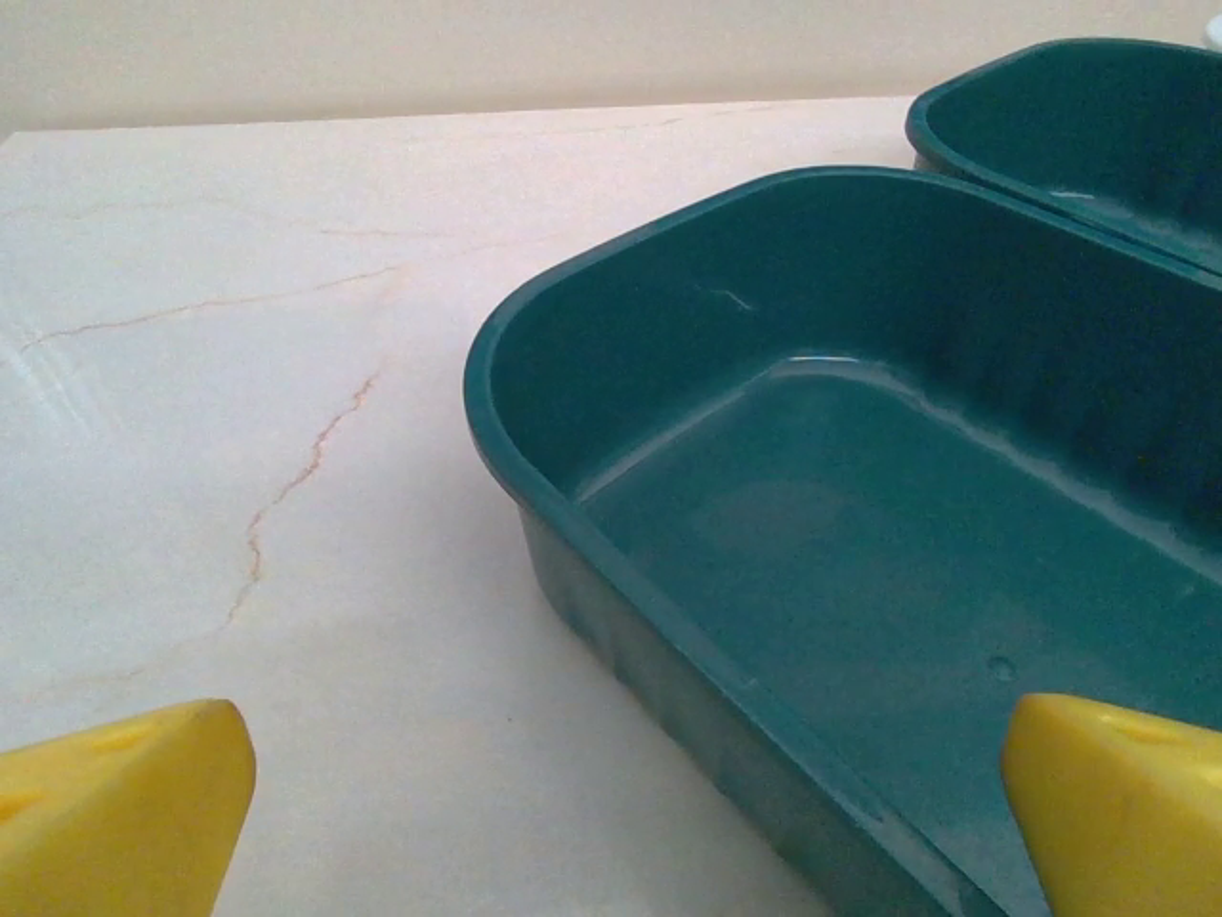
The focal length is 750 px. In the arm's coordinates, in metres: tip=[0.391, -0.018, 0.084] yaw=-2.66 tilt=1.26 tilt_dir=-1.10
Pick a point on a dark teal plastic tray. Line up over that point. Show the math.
Dark teal plastic tray: at (854, 444)
Where the gripper would land: (618, 906)
Error right in the picture ≈ 0.070 m
Error up in the picture ≈ 0.121 m
Picture right, in the arm's axes = (cos(yaw), sin(yaw)) = (cos(-2.66), sin(-2.66)) = (-0.886, -0.463)
Picture up, in the arm's axes = (-sin(yaw), cos(yaw)) = (0.463, -0.886)
Move = error right · picture right + error up · picture up = 0.070 · (-0.886, -0.463) + 0.121 · (0.463, -0.886) = (-0.006, -0.140) m
Goal = tip + move = (0.391, -0.018) + (-0.006, -0.140) = (0.385, -0.158) m
Length of the move = √((-0.006)² + (-0.140)²) = 0.140 m
Lined up to begin with (within 0.02 m)? 0.140 ≥ 0.02, so no
